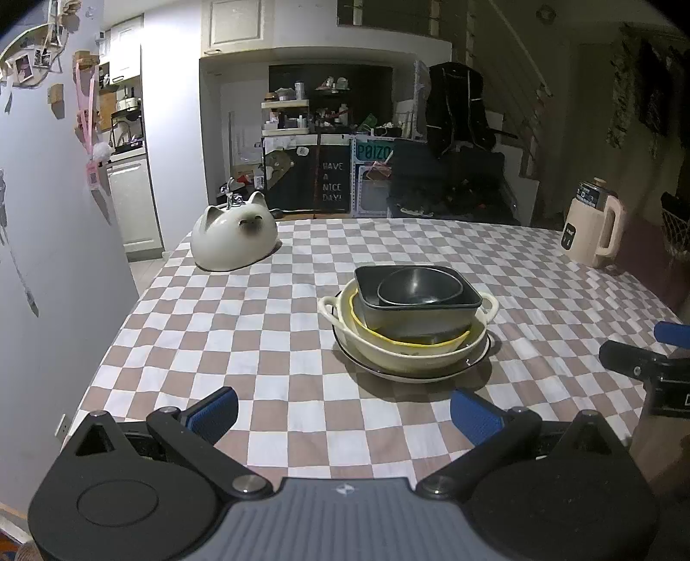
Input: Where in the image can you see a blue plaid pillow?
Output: I'd need a view that shows the blue plaid pillow, and this one doesn't.
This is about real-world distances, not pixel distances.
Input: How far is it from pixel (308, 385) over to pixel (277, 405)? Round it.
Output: ~4 centimetres
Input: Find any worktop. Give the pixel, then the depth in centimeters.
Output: (259, 328), 43 centimetres
